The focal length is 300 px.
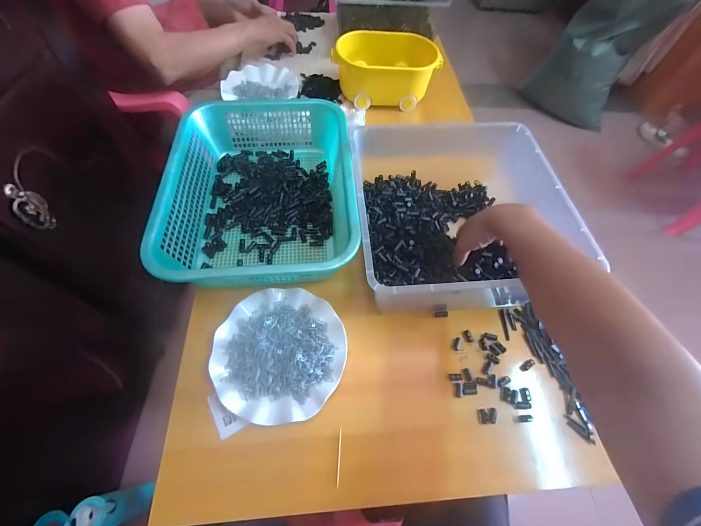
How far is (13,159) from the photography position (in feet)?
1.51

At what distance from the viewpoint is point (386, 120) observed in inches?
30.05

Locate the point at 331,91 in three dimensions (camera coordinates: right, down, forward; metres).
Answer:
(-0.048, -0.434, 0.767)

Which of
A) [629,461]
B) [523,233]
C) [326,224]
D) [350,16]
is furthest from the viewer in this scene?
[350,16]

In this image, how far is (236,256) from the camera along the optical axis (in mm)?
515

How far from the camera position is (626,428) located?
213 mm

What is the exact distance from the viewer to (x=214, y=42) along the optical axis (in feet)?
2.35

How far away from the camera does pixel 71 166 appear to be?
1.895 feet

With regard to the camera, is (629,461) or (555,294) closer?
(629,461)

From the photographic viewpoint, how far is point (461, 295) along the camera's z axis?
48.9 centimetres

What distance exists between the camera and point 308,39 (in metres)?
0.91

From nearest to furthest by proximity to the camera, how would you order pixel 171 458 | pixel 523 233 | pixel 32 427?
1. pixel 523 233
2. pixel 171 458
3. pixel 32 427

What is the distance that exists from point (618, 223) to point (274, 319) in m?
1.95

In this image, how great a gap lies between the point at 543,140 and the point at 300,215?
172.0cm

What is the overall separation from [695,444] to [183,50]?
0.96 m

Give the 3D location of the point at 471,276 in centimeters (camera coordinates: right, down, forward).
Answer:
(18.9, 2.1, 47.4)

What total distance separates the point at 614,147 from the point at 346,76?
64.53 inches

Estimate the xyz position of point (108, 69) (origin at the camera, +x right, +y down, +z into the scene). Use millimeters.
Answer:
(-578, -461, 723)

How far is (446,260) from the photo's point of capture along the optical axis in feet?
1.57

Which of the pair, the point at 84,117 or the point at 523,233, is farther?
the point at 84,117

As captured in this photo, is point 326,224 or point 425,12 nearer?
point 326,224

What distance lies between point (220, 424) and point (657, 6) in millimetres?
1914

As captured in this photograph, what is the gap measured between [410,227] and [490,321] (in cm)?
19.9
